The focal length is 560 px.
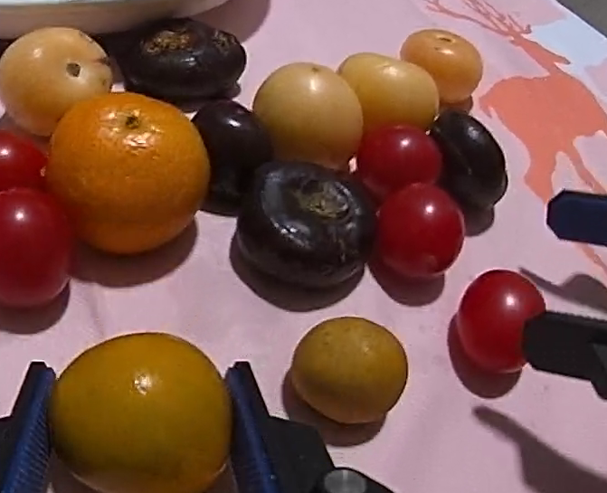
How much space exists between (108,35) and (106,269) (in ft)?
0.41

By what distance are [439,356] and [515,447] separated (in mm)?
37

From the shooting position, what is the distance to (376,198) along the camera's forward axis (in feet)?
0.64

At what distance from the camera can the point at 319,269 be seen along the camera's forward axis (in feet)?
0.51

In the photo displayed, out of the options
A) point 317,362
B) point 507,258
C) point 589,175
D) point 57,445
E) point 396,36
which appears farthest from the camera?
point 396,36

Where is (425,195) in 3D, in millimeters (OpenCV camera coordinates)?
(39, -15, 171)

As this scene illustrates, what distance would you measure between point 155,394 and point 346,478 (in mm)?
38

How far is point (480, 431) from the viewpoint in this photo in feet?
0.50

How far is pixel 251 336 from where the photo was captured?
0.496 feet

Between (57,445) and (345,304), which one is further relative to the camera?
(345,304)

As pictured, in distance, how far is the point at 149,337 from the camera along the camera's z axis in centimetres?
10.6

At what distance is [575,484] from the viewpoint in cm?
14.8

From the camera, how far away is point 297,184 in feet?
0.54

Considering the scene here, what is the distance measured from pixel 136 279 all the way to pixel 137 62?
0.317 ft

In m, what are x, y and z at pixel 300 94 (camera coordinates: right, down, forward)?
(0.001, -0.051, 0.183)

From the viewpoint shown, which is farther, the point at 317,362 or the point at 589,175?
the point at 589,175

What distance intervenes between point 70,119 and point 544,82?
30.2 centimetres

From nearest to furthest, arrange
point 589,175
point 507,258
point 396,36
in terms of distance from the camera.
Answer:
point 507,258 → point 589,175 → point 396,36

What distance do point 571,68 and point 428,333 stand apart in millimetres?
297

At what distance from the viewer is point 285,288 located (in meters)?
0.17

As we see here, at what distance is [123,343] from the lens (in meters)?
0.10

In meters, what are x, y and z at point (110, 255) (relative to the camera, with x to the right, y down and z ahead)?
(-0.056, 0.003, 0.154)
